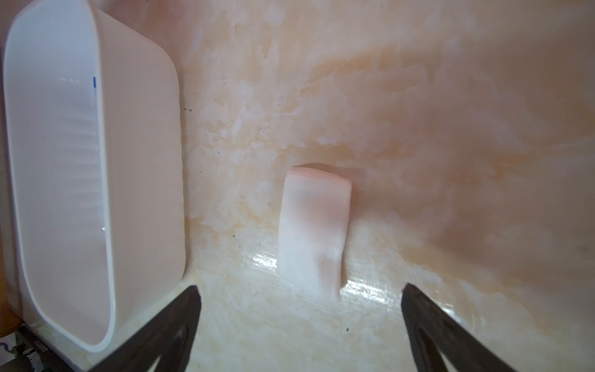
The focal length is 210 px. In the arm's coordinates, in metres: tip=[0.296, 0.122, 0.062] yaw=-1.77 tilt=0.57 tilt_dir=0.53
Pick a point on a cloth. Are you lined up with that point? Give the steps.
Cloth: at (312, 231)
Where the gripper would land: (330, 255)
Gap right in the image ≈ -0.013 m
Gap up in the image ≈ 0.015 m
Image right, in the arm's axes = (cos(yaw), sin(yaw)) = (cos(-1.77), sin(-1.77)) = (-0.198, -0.980)
Image up, in the arm's axes = (-sin(yaw), cos(yaw)) = (0.980, -0.198)
Move = gap right × image right + gap up × image up = -0.013 × (-0.198, -0.980) + 0.015 × (0.980, -0.198) = (0.017, 0.010) m
Goal = tip + move = (0.296, 0.122) + (0.017, 0.010) = (0.313, 0.132) m
Length of the move = √(0.017² + 0.010²) = 0.01972 m
Lined up (within 0.02 m)? 0.01972 < 0.02, so yes
